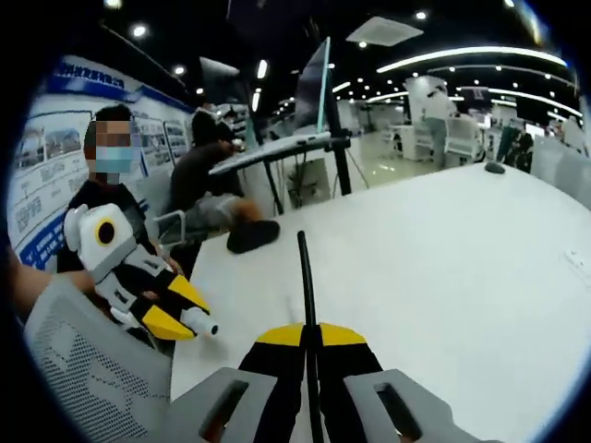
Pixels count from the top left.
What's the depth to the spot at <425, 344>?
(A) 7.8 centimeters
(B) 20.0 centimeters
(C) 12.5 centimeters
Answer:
(C)
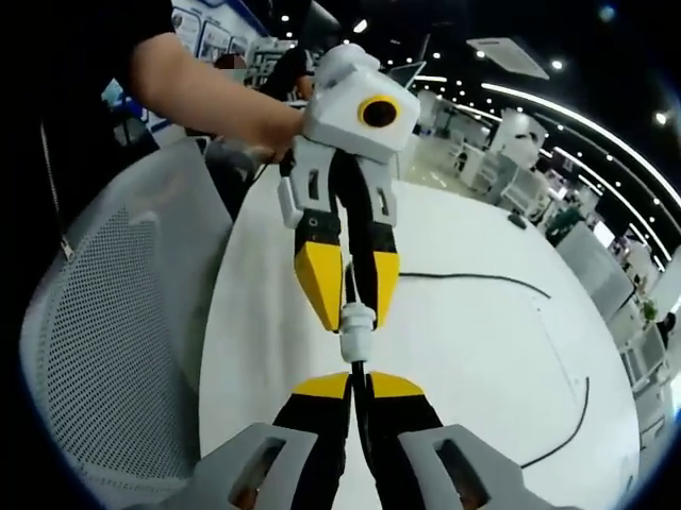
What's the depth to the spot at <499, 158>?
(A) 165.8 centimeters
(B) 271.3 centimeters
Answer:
(B)
